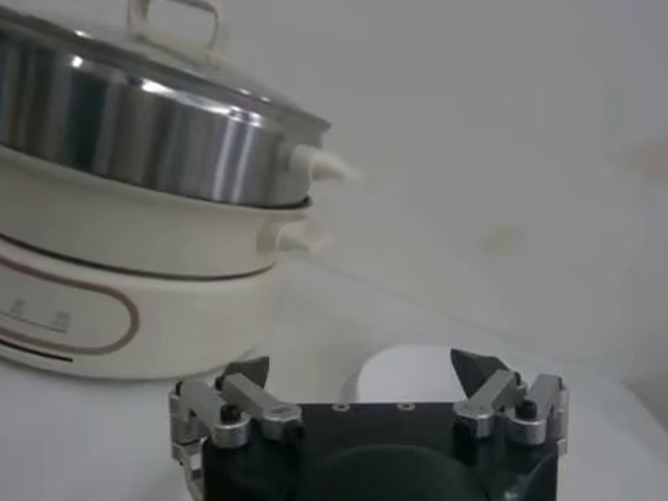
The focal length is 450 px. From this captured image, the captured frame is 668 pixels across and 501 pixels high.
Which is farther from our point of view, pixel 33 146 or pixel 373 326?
pixel 373 326

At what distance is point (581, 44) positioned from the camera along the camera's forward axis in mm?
615

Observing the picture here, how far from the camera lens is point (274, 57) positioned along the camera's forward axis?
702 millimetres

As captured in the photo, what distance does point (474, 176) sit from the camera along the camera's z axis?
0.671m

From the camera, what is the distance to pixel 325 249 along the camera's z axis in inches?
29.33

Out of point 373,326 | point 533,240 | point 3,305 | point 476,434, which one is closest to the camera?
point 476,434

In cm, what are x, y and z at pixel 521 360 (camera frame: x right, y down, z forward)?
(27.1, 15.8, 64.1)

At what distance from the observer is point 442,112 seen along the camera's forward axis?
0.664 meters

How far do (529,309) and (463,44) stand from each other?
409mm

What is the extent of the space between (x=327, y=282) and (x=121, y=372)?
1.316 feet

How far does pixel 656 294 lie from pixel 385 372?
478 millimetres

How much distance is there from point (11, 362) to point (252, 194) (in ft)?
0.685

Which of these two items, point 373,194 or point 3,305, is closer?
point 3,305

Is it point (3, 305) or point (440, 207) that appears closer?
point (3, 305)

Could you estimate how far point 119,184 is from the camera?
267mm

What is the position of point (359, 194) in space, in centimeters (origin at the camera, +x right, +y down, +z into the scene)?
(4.1, -8.9, 71.6)

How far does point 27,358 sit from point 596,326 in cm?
71.3

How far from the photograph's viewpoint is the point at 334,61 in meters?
0.685

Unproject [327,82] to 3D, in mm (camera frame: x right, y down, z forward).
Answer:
(-10, -256, 691)

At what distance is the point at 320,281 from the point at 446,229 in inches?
8.33

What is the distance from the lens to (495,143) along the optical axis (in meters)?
0.657

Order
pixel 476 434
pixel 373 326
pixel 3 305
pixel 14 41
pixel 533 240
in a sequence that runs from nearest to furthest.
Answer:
1. pixel 476 434
2. pixel 14 41
3. pixel 3 305
4. pixel 373 326
5. pixel 533 240

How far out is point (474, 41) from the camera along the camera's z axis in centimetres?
64.2
